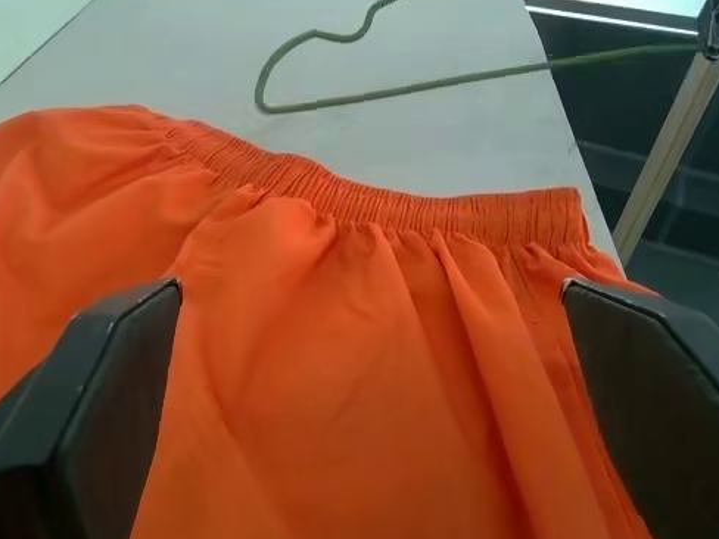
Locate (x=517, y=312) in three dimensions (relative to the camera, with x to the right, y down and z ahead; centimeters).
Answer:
(5.9, 1.6, 22.2)

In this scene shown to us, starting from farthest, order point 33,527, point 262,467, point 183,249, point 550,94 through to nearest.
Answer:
1. point 550,94
2. point 183,249
3. point 262,467
4. point 33,527

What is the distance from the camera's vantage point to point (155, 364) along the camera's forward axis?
0.286 feet

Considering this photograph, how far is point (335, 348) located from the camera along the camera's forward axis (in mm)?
211

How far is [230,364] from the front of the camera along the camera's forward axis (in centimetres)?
20.4

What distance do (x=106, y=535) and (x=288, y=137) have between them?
1.013 feet

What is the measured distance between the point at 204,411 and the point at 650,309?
14.0 cm

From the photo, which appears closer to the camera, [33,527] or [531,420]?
[33,527]

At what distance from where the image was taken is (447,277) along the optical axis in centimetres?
23.7

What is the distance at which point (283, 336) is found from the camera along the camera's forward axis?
0.216m

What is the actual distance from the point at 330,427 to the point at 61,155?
0.204 metres

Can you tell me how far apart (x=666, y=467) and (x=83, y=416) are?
0.072m

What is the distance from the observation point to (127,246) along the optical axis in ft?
0.824

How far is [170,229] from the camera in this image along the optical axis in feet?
0.857

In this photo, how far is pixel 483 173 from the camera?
331 mm

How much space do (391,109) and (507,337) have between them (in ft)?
0.709

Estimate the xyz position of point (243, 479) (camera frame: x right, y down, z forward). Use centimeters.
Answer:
(-3.4, 6.2, 16.7)

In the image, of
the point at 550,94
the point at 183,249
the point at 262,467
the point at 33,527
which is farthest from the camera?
the point at 550,94

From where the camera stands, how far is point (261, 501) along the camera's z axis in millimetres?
163

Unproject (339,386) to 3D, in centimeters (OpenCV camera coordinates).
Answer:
(-0.7, 4.0, 19.9)

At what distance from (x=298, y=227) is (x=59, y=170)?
127mm

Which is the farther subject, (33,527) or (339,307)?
(339,307)

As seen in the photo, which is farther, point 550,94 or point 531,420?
point 550,94
